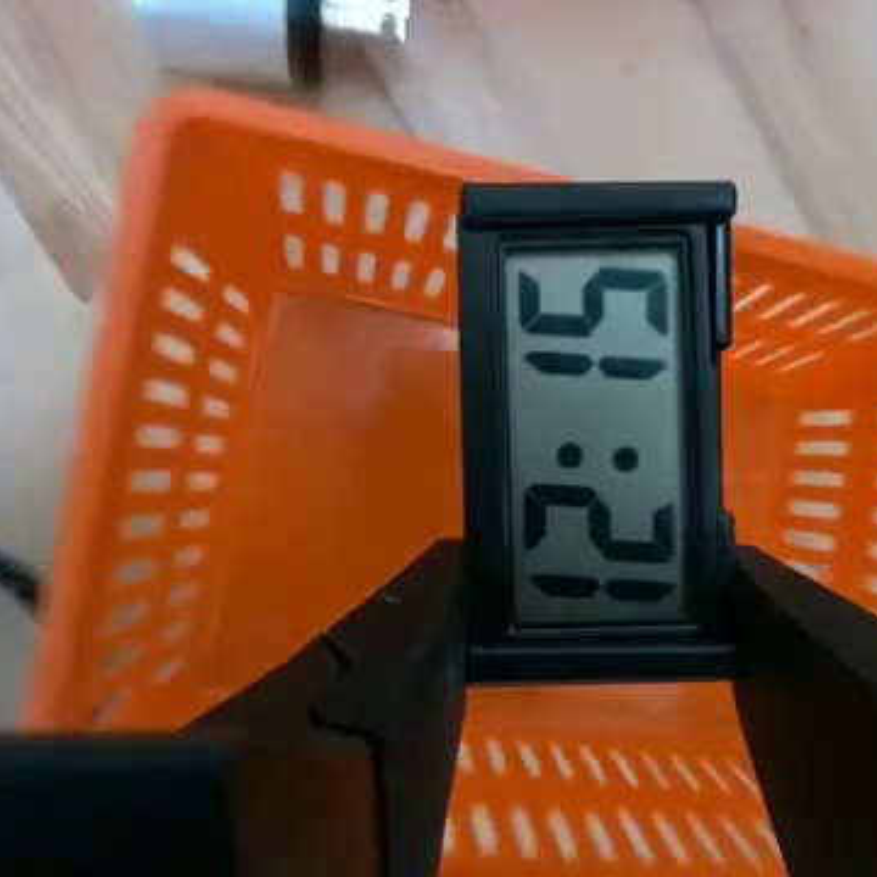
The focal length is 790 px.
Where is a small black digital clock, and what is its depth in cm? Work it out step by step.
Pixel: (593, 427)
Opposite edges: (597, 183), (600, 680)
Span in the image = √((600 - 597)² + (680 - 183)²) = 497 px
Real span ≈ 6.0 cm
Distance = focal length · real span / span in the image = 790 · 6.0 / 497 = 9.5 cm
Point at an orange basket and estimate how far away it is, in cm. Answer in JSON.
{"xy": [230, 488], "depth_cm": 16.0}
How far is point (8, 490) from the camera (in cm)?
15.4
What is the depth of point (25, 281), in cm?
15.6
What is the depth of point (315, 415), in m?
0.167
